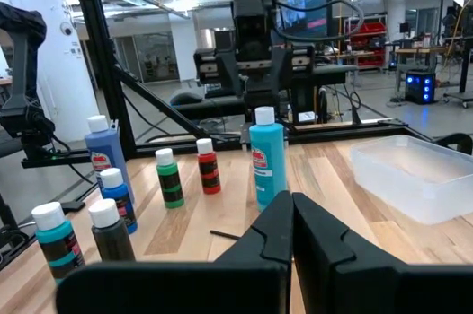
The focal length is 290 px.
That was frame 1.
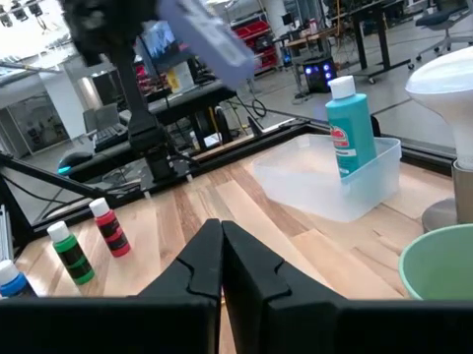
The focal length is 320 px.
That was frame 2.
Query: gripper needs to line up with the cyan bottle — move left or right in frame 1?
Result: Left
